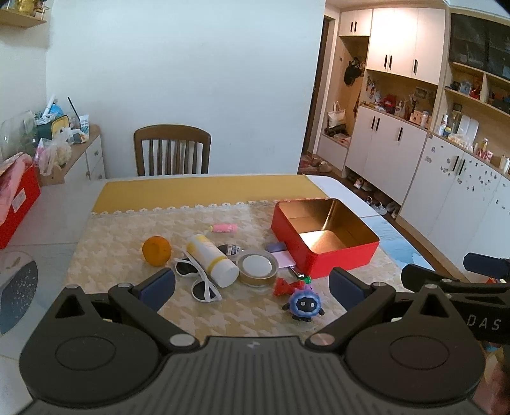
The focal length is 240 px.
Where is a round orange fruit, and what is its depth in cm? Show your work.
Pixel: (156, 251)
Edges: (156, 235), (156, 267)
Apparent span = 267 - 235 = 32 px
True span ≈ 5.6 cm
Distance from the camera = focal length · true span / apparent span = 240 · 5.6 / 32 = 42.0 cm
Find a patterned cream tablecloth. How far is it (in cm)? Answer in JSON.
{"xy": [127, 230], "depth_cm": 48.2}
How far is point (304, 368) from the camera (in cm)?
4.8
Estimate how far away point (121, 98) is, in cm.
104.6
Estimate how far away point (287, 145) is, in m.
1.565
